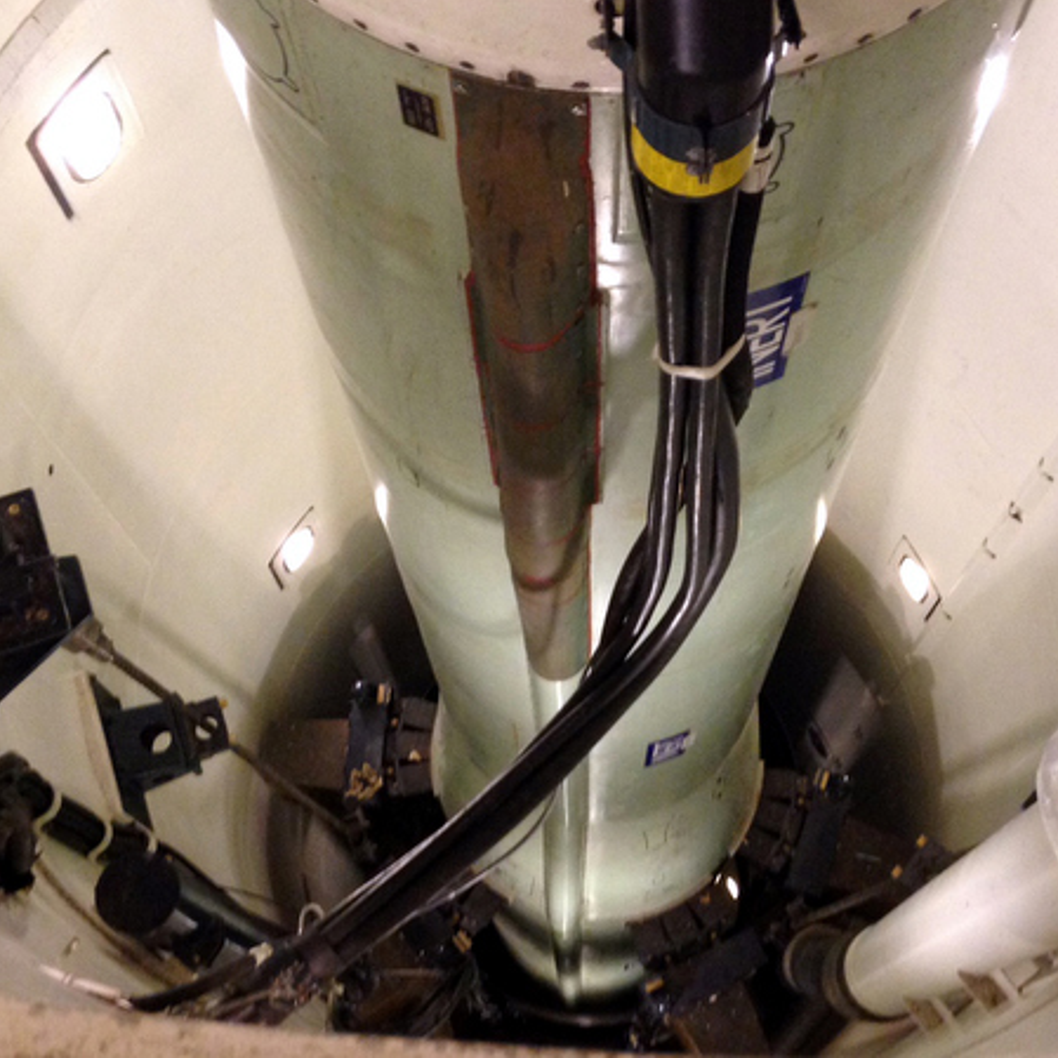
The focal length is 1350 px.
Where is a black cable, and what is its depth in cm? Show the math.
Pixel: (604, 670)
Endpoints: (328, 974), (731, 203)
Size in the image = √((731 - 328)² + (974 - 203)²) = 870 px
Real size ≈ 135.8 cm
Distance = focal length × real size / size in the image = 1350 × 135.8 / 870 = 210.7 cm
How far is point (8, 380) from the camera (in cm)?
309.3
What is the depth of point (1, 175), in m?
2.933
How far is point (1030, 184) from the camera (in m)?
3.558
